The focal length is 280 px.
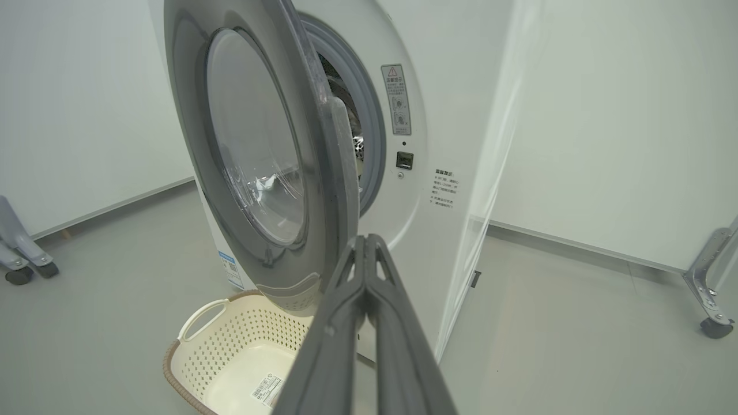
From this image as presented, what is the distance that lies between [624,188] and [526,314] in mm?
470

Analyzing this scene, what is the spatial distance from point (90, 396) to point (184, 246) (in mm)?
520

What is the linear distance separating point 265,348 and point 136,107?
1.06 meters

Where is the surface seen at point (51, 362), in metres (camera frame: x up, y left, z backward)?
(-0.347, 0.718, -0.607)

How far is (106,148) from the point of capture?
40.36 inches

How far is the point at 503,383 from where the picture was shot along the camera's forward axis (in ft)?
1.96

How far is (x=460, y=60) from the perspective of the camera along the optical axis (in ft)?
0.93

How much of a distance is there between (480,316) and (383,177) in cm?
54.9

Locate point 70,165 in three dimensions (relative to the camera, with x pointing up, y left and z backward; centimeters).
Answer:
(14.9, 101.3, -93.3)

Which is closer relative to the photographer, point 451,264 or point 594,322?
point 451,264

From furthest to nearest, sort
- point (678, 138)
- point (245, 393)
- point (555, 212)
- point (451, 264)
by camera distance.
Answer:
point (555, 212) → point (678, 138) → point (245, 393) → point (451, 264)

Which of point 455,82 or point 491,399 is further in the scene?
point 491,399

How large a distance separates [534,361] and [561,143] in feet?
1.98

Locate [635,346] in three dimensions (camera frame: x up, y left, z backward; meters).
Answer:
(-0.337, -0.654, -0.676)

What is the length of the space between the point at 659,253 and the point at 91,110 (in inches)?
74.62

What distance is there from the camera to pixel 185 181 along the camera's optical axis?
1.37 meters

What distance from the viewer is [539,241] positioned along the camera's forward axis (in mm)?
1062

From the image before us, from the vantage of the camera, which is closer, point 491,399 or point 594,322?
point 491,399

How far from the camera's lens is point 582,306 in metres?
0.79

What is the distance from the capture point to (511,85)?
0.33 metres

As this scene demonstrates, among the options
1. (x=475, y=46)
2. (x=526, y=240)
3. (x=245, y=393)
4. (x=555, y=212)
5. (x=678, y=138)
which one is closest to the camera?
(x=475, y=46)

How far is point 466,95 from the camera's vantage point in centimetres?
29.3

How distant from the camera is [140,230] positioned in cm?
109.0
